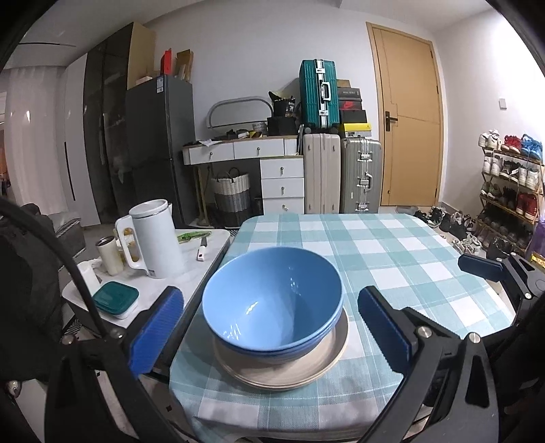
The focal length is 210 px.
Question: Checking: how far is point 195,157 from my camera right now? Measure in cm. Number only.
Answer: 161.4

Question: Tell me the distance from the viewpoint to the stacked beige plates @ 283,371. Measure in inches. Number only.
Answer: 9.3

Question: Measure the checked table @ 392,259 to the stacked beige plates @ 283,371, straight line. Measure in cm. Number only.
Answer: 39.8

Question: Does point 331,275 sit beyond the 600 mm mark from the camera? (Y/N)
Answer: N

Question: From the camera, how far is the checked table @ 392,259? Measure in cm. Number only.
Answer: 47.3

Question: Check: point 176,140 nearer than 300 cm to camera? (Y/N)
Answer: Y

